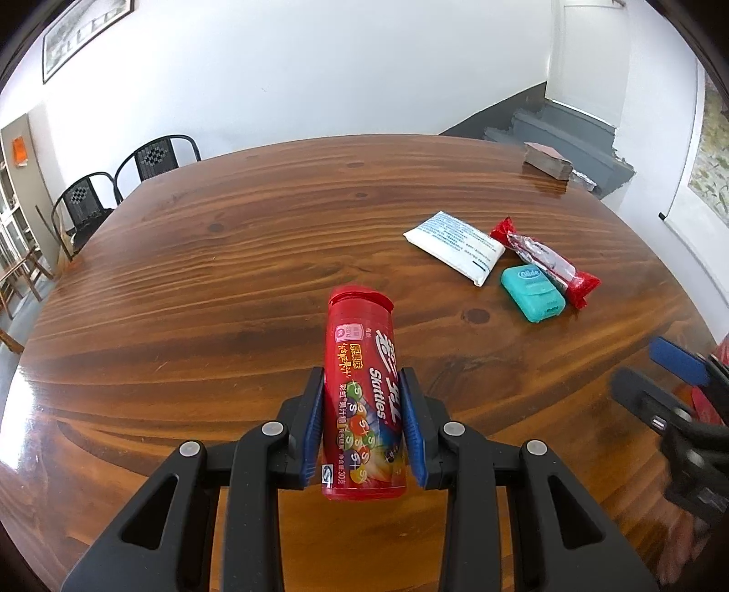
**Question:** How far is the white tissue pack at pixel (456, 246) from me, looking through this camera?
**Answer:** 21.4cm

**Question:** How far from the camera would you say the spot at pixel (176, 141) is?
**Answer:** 124.1cm

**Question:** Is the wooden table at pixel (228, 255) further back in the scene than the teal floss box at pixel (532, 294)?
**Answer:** yep

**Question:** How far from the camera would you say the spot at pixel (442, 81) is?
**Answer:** 123.5cm

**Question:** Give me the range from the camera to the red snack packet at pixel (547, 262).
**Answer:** 19.5cm

